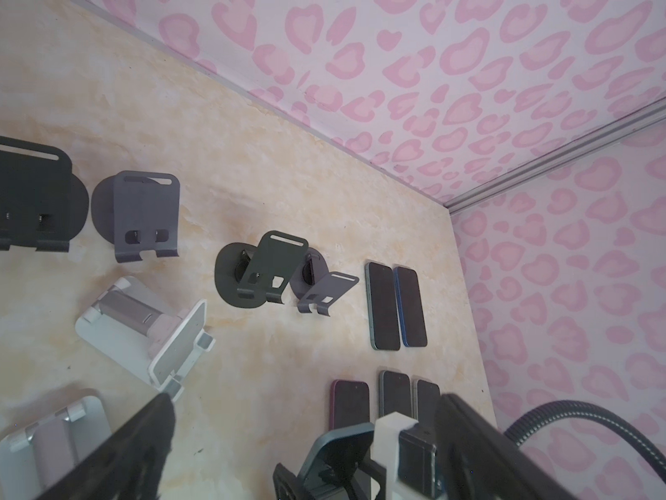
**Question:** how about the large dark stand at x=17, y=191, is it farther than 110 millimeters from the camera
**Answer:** yes

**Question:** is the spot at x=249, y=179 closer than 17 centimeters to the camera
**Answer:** no

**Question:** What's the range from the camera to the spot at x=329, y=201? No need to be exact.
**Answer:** 52 centimeters

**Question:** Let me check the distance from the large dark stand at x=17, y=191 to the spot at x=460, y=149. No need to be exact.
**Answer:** 75 centimeters

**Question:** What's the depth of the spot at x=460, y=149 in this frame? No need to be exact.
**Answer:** 69 centimeters

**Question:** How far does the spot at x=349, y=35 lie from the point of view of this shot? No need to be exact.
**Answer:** 43 centimeters

